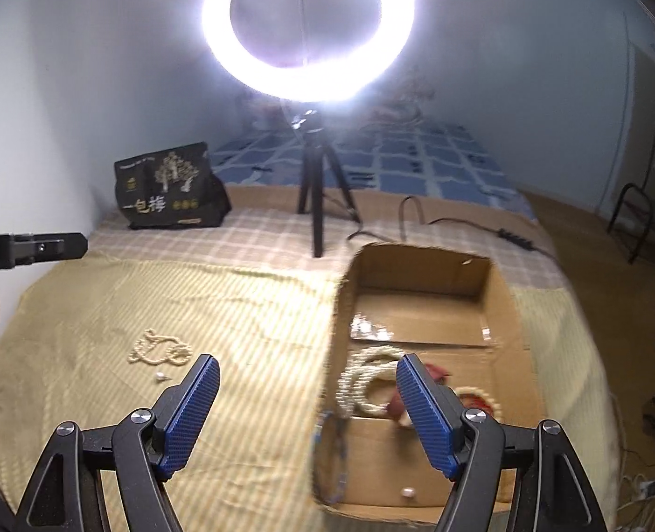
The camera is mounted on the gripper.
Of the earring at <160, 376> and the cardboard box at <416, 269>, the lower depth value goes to the earring.
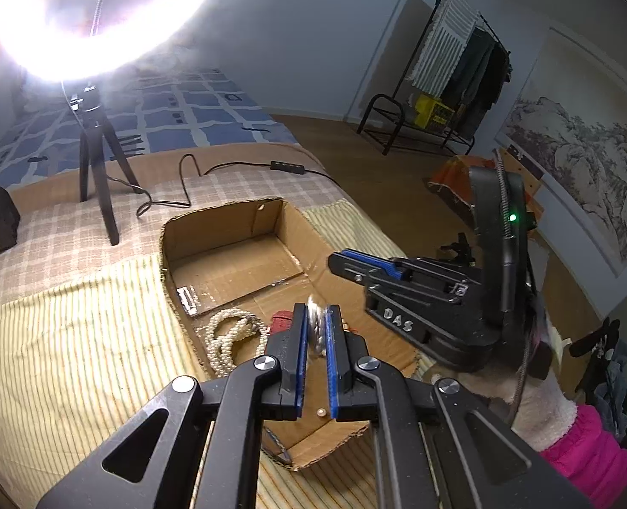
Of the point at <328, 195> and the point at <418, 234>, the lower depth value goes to the point at <328, 195>.
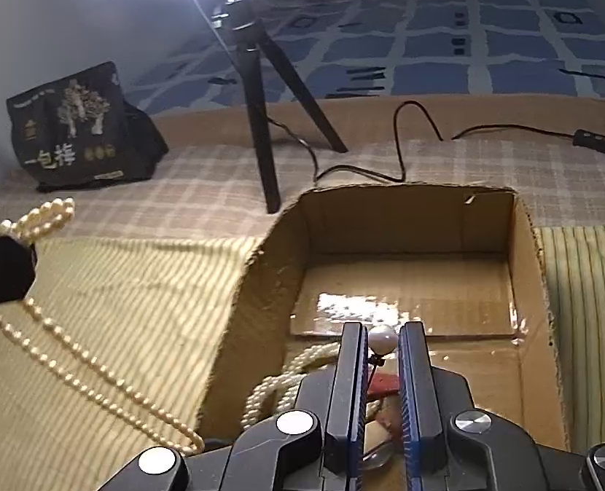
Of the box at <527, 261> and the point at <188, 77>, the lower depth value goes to the box at <527, 261>.
